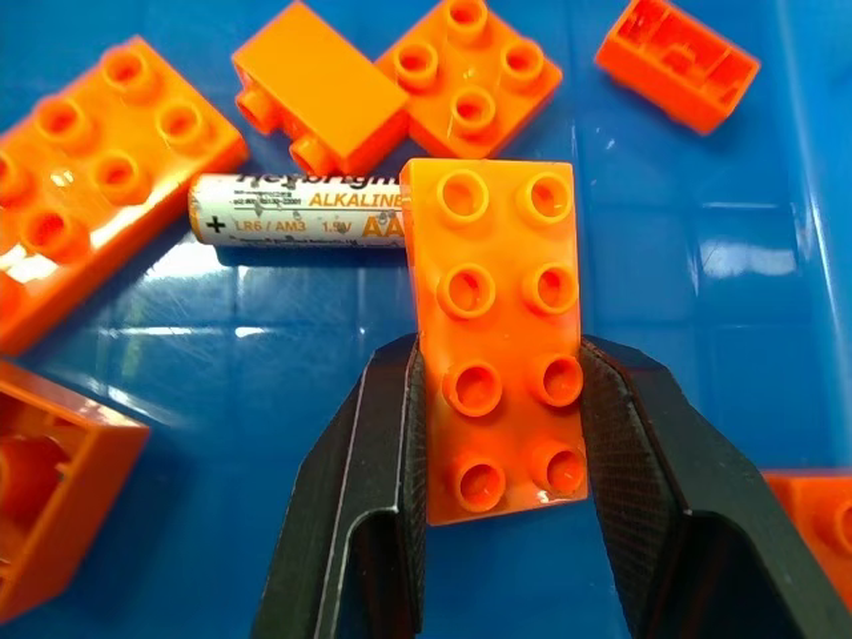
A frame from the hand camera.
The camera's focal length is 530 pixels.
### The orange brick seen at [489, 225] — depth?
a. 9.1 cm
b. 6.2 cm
a

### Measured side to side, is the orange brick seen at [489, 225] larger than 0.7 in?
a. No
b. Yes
b

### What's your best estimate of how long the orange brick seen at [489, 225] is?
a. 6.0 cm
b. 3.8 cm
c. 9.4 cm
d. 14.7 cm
a

